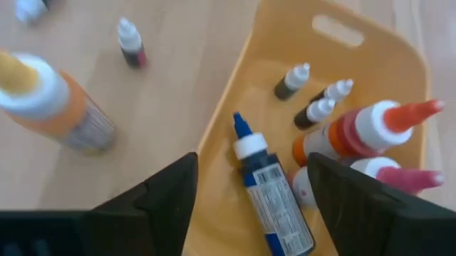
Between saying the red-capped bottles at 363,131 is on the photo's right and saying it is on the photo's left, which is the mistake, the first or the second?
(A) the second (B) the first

A

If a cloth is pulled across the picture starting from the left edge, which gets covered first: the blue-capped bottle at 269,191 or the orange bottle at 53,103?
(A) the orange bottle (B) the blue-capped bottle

A

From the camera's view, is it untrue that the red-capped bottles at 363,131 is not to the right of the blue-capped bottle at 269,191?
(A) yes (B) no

A

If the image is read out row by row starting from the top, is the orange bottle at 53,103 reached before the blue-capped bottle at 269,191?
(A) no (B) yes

B

